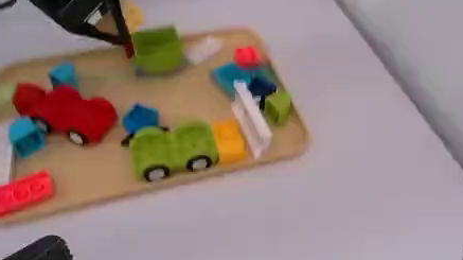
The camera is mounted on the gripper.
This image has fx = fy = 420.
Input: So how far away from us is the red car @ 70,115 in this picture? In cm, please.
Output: I'd estimate 49.4 centimetres.
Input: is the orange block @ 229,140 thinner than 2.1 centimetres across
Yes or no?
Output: no
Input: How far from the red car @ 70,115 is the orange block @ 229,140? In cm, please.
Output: Looks like 19.2 centimetres.
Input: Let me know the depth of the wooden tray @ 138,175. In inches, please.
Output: I'd estimate 17.9 inches.
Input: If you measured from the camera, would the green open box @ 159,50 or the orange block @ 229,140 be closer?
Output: That would be the orange block.
